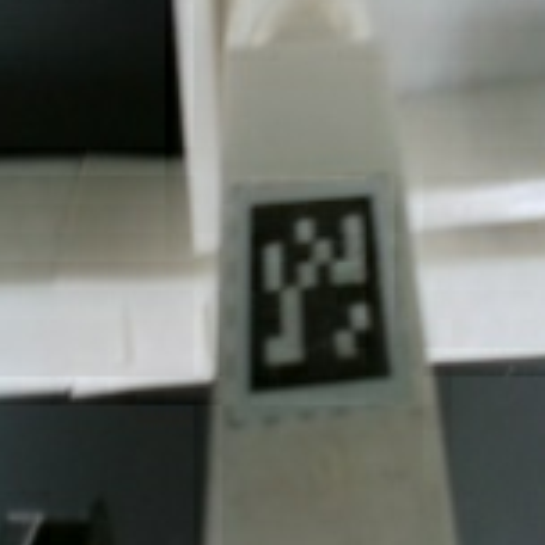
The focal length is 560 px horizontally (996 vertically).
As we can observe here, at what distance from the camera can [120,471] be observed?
211 mm

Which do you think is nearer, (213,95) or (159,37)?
(213,95)

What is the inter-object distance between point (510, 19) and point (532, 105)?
1.7cm

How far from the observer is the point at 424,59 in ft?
0.496

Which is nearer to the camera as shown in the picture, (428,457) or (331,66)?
(428,457)

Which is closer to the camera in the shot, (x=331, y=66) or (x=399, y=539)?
(x=399, y=539)

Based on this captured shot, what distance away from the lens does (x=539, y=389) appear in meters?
0.207

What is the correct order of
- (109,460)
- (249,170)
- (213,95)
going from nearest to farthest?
(249,170) < (213,95) < (109,460)

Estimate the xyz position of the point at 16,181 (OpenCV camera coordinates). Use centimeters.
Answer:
(-6.8, -1.4, 15.8)

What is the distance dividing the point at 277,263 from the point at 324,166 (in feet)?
0.047

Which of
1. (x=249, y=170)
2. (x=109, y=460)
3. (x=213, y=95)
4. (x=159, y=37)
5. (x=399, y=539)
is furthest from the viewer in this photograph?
(x=109, y=460)

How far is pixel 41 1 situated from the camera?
0.146 m

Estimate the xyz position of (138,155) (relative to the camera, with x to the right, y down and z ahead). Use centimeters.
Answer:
(-3.8, -1.9, 16.3)

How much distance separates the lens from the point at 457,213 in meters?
0.139

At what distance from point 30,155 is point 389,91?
10.7 cm

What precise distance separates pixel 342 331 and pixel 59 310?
0.087 meters

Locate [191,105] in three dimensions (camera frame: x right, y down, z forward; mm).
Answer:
(-18, -21, 127)

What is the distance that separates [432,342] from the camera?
15.4 centimetres

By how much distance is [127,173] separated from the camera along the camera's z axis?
159 mm

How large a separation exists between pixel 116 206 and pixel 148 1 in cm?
3.1

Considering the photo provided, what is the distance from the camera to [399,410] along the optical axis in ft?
0.252

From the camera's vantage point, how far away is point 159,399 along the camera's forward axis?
0.654 ft
